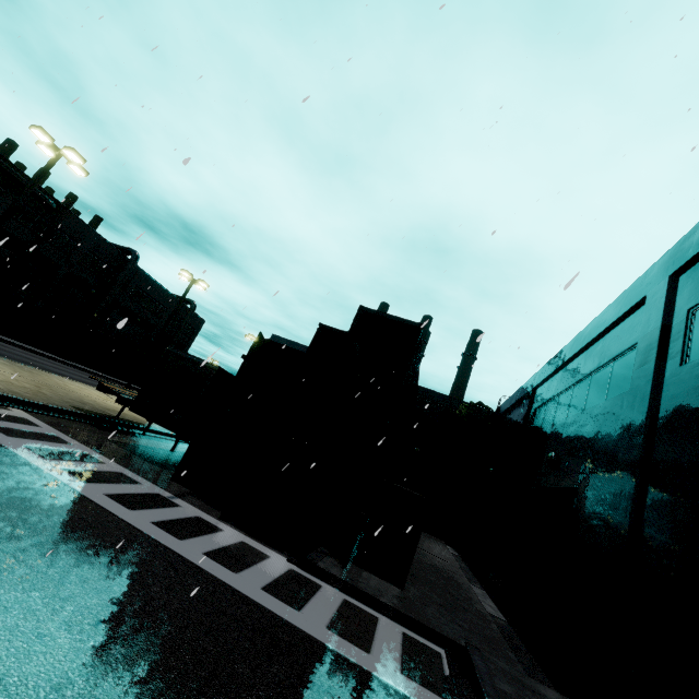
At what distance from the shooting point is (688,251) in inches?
335

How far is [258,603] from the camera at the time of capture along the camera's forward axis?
6.07m

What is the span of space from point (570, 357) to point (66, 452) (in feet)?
58.8

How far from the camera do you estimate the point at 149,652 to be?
3.96m

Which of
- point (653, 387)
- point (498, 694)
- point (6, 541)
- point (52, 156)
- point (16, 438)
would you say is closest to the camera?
point (6, 541)

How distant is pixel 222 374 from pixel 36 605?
1018cm

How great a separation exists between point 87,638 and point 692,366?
10965mm

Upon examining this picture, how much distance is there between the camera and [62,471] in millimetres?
8117

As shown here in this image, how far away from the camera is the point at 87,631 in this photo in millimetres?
3871

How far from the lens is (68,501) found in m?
6.73

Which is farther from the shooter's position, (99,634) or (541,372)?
(541,372)

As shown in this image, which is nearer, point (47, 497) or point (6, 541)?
point (6, 541)

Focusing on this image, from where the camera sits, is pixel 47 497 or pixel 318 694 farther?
pixel 47 497

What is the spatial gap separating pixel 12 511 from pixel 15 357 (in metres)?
27.6

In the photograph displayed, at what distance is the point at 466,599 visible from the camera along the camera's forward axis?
1177cm

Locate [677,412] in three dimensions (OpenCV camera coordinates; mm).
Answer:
(6845, 1310, 7289)

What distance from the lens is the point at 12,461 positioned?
24.4ft

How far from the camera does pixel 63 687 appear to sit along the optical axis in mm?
3143

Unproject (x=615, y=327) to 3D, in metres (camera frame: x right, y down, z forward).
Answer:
(8.92, -0.75, 11.72)

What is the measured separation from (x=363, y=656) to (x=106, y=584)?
418cm

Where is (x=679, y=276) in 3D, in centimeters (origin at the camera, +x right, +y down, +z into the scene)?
(844, -186, 893)

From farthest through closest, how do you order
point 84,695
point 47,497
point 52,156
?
point 52,156 > point 47,497 > point 84,695

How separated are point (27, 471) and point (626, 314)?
16.2 m
